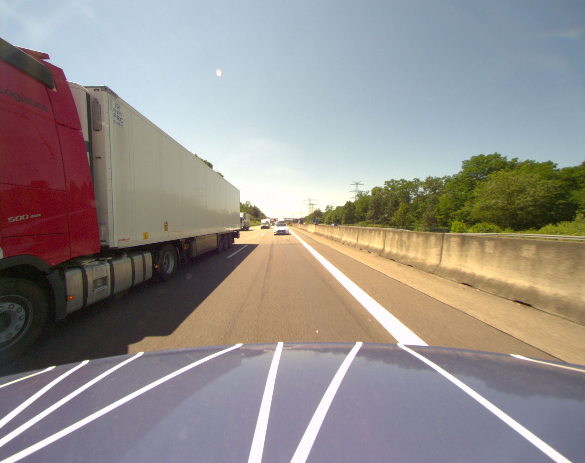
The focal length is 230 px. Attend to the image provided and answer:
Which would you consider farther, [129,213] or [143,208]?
[143,208]

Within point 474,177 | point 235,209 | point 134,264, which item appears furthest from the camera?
point 474,177

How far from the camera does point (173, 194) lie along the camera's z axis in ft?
21.4

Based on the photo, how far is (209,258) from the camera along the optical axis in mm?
11080

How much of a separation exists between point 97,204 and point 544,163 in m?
97.9

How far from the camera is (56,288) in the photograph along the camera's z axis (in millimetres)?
3154

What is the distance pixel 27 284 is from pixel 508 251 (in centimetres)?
837

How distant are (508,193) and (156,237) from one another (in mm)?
61326

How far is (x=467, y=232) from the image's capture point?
38.4 metres

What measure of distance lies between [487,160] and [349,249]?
295 feet

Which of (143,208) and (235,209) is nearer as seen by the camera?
(143,208)

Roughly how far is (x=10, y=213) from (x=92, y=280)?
5.24ft

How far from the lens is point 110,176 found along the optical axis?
13.4 feet

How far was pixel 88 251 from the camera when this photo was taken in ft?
12.0

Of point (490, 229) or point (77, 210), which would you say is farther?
point (490, 229)

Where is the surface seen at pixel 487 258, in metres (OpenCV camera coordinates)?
(4.14, 0.57, 5.24)

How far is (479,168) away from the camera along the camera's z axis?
7681 centimetres

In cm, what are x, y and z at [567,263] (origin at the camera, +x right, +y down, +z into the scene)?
(424, 49, 386)

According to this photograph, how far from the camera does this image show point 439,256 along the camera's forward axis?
677 centimetres

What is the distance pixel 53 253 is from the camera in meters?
3.04

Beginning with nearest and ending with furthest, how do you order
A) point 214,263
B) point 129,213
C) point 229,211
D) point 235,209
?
1. point 129,213
2. point 214,263
3. point 229,211
4. point 235,209

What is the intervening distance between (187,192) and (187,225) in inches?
42.8

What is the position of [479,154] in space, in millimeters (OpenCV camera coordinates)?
(60741, -25240, 79010)
